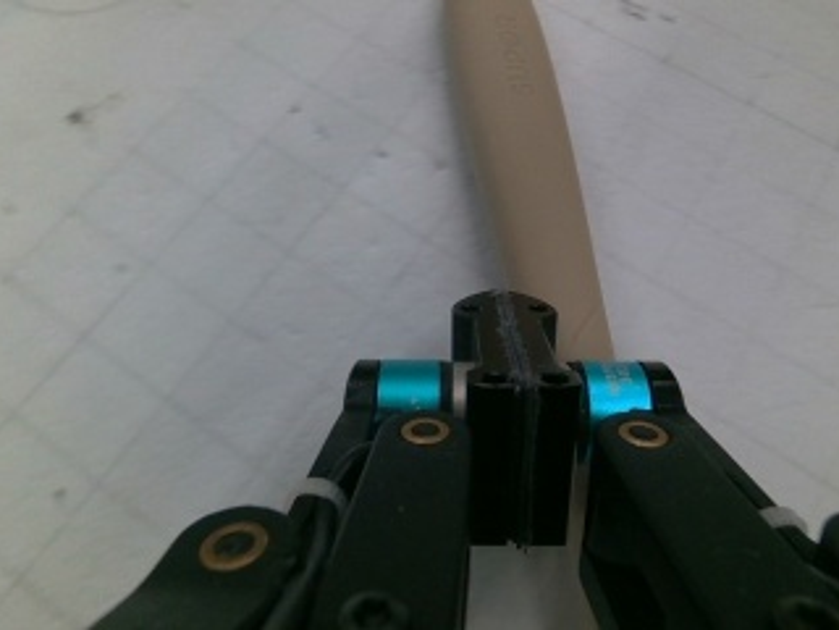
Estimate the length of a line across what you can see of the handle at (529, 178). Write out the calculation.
Physical span ≈ 1.9 cm
Edge pixels: (487, 189), (576, 167)
Apparent span = √((576 - 487)² + (189 - 167)²) = 92 px
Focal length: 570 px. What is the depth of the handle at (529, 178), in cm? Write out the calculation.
Depth = focal length · physical span / apparent span = 570 · 1.9 / 92 = 11.8 cm
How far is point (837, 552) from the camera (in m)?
0.052
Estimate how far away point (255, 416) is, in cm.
11.5
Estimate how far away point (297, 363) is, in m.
0.119
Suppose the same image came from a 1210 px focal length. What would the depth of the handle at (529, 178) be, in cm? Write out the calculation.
Depth = focal length · physical span / apparent span = 1210 · 1.9 / 92 = 25.0 cm
